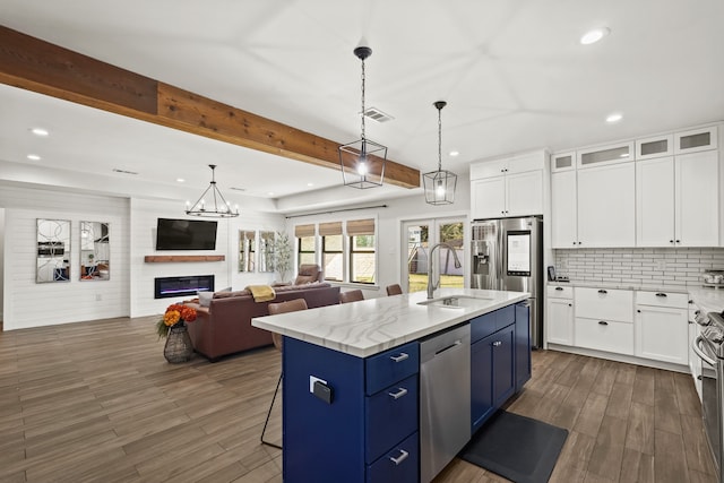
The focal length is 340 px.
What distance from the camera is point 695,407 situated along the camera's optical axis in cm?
290

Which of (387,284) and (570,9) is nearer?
(570,9)

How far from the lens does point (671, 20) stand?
2.05m

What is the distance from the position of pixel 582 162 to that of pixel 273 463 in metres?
4.81

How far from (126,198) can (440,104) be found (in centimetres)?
680

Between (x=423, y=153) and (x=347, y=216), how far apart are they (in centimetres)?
368

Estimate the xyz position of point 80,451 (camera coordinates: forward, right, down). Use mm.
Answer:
(2334, -1918, 1435)

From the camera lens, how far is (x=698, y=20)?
204 centimetres

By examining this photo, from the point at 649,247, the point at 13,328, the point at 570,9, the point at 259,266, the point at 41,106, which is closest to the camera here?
the point at 570,9

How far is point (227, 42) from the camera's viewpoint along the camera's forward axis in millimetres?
2312

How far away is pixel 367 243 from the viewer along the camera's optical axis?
8.01 metres

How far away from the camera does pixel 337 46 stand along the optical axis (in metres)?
2.36

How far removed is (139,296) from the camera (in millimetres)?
7043

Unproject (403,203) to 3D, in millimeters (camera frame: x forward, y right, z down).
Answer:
(7180, 866, -807)

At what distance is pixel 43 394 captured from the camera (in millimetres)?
3246

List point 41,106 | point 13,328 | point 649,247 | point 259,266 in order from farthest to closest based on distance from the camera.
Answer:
1. point 259,266
2. point 13,328
3. point 649,247
4. point 41,106

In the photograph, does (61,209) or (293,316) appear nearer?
(293,316)

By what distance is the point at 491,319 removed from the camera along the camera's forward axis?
259cm

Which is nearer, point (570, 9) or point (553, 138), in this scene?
point (570, 9)

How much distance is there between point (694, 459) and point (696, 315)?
1.28 m

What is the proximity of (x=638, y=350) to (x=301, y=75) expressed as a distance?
4.62 meters

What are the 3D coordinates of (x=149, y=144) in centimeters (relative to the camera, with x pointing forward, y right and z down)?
(439, -272, -125)

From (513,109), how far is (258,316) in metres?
3.88
